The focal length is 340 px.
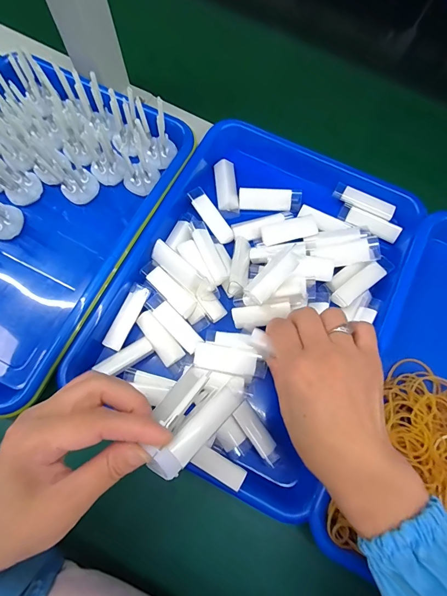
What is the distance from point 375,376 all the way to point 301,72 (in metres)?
0.603

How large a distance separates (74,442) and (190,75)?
23.89 inches

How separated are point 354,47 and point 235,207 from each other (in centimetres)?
46.8

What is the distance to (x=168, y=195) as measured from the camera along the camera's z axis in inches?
13.73

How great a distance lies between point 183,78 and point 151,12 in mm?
95

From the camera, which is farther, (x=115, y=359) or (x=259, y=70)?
(x=259, y=70)

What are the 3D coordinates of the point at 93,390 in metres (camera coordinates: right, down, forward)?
(-0.079, 0.057, 0.209)

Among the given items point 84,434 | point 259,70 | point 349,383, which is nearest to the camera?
point 84,434

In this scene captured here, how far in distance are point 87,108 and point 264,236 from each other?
0.231m

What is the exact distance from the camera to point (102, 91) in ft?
1.161

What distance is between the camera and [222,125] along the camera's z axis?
372 millimetres

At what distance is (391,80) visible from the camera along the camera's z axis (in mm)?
620

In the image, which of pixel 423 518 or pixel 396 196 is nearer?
pixel 423 518

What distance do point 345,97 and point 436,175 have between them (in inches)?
9.31

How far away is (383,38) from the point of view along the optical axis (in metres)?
0.583

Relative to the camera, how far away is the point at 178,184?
0.355 metres

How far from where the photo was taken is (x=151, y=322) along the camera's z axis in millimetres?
326

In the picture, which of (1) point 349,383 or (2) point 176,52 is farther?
(2) point 176,52

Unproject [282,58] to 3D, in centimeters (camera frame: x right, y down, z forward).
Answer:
(10.6, -42.8, 61.3)

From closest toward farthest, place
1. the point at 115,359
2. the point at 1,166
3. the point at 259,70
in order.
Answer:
the point at 115,359 → the point at 1,166 → the point at 259,70

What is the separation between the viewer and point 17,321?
1.067 feet

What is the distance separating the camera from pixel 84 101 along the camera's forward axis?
355mm

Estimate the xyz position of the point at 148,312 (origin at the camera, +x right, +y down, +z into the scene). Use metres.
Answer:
(-0.071, 0.014, 0.325)
